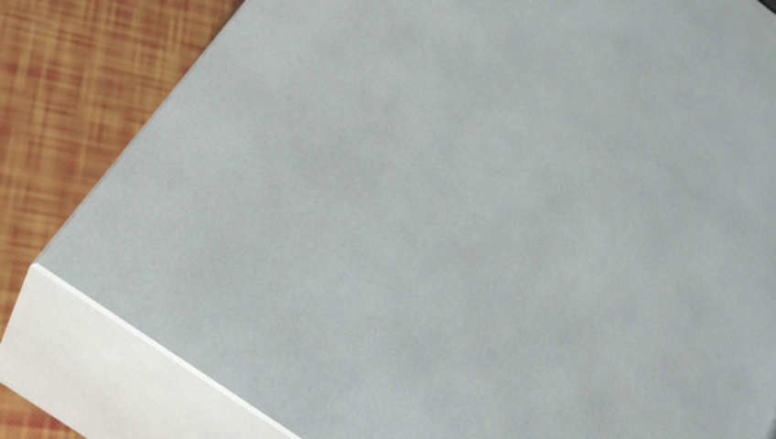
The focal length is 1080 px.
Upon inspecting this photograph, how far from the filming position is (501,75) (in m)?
0.277

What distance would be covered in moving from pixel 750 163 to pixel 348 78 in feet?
0.401

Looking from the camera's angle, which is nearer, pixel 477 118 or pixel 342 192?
pixel 342 192

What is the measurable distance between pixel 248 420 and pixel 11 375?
7.8cm

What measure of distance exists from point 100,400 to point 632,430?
123 millimetres

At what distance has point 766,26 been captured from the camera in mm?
331

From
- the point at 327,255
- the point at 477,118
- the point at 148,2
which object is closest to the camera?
the point at 327,255

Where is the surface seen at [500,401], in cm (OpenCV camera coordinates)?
(2.5, 4.0, 23.8)

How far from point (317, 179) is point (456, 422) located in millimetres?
62

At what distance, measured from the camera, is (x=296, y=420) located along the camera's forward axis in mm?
216

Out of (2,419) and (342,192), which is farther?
(2,419)

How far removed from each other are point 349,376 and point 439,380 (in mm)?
21

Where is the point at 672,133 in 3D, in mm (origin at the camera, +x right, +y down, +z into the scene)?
(78, -24, 295)

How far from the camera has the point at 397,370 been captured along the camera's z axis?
0.756 ft

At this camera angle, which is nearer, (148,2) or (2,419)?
(2,419)

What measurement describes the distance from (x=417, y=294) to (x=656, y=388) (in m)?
0.065

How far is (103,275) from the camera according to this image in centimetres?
21.2

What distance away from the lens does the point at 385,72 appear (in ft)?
0.859

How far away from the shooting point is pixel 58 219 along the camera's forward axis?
29.5 centimetres

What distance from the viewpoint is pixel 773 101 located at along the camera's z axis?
1.044 ft

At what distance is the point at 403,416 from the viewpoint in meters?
0.227

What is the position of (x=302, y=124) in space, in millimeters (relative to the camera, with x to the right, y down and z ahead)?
(-19, -22, 246)

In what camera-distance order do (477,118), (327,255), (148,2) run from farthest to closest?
(148,2) → (477,118) → (327,255)
